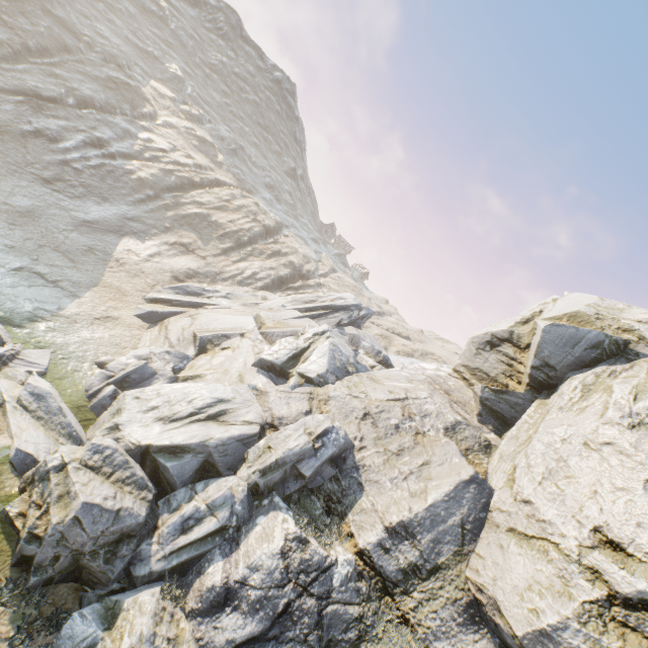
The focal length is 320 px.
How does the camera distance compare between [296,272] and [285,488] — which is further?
[296,272]

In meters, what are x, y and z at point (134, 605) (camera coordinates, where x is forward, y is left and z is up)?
(8.41, 4.93, -7.32)

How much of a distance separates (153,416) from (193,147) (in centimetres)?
4608

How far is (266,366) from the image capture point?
1834 centimetres

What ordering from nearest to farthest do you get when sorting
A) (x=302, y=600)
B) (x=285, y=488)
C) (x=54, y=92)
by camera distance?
(x=302, y=600) → (x=285, y=488) → (x=54, y=92)

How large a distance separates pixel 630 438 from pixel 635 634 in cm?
490

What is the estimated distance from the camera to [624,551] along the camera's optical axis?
7.89m

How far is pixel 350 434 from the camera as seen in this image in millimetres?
14328

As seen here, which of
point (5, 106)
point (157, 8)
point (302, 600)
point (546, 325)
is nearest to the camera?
point (302, 600)

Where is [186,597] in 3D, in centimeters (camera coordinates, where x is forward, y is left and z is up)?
(914, 387, -773)

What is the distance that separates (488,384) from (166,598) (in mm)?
16630

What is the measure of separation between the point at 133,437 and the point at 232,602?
635 centimetres

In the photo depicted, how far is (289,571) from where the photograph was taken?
9.81 meters

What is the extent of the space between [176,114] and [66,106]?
21.2 m

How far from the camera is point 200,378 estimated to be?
17.7 m

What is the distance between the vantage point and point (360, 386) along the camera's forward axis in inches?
683

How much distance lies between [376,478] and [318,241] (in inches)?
2442

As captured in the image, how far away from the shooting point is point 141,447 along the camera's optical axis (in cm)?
1162

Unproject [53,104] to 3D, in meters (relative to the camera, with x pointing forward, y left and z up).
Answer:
(28.75, 24.03, 19.45)

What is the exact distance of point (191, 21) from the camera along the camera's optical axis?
77.8 m

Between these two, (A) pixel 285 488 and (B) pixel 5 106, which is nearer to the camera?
(A) pixel 285 488

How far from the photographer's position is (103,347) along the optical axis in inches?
719

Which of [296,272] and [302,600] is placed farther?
[296,272]
